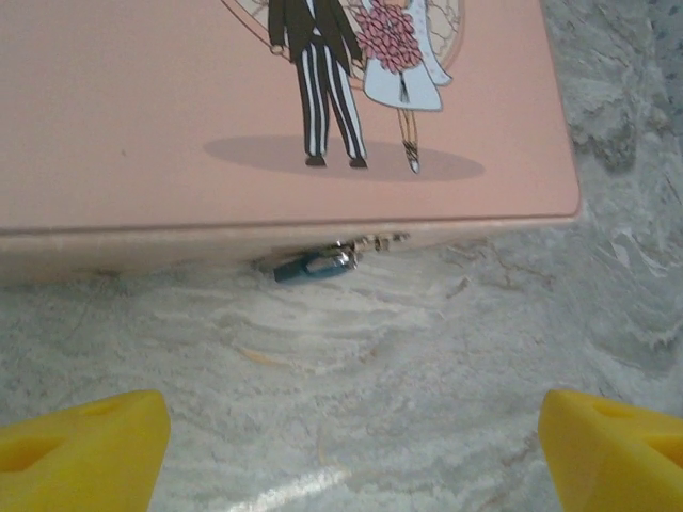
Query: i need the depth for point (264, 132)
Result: About 110 mm
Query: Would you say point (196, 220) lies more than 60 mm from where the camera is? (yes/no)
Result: Yes
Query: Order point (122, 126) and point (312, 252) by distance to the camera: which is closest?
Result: Point (122, 126)
